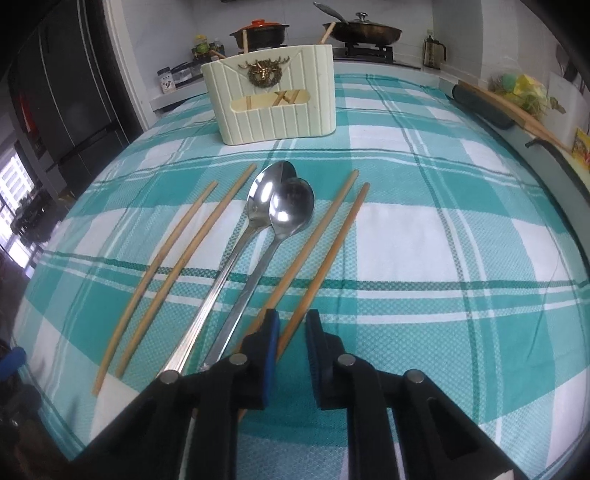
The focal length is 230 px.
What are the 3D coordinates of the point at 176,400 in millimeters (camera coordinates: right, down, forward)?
(-36, 45, 53)

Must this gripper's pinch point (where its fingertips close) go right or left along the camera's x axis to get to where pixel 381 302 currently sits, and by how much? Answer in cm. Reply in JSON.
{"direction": "right", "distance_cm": 5.2}

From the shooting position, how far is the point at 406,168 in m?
0.201

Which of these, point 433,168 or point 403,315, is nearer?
point 403,315

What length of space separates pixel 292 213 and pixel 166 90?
2.900ft

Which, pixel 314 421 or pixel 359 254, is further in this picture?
pixel 359 254

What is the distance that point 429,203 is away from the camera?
16.8 centimetres

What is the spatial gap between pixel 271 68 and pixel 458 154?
0.833 ft

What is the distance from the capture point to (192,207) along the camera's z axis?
194 mm

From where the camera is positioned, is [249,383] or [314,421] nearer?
[249,383]

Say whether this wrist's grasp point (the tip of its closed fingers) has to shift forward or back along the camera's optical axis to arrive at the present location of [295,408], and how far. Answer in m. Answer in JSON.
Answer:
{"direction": "back", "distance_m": 0.034}

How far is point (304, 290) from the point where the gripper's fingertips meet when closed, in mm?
18

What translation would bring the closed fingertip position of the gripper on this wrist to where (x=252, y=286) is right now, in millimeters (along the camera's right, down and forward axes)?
(-25, -17, 11)

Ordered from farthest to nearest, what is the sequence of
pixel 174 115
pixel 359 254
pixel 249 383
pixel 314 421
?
1. pixel 174 115
2. pixel 359 254
3. pixel 314 421
4. pixel 249 383

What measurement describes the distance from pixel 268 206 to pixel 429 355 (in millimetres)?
146

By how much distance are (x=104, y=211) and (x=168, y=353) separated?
0.257 meters

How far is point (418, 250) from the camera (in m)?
0.142

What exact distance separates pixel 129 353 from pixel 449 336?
0.679 ft

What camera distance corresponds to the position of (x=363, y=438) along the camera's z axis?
41mm

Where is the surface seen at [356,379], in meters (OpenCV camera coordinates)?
(0.021, 0.040, 0.064)

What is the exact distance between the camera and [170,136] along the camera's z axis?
1.179ft

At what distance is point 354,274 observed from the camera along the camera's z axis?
13.8 cm

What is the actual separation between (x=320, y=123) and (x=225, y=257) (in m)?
0.201

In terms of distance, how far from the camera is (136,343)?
0.121 metres

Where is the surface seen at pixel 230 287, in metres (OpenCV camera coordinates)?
(-0.039, 0.021, 0.142)

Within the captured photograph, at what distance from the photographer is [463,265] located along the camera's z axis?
129mm

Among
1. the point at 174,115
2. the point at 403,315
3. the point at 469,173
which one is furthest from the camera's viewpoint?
the point at 174,115
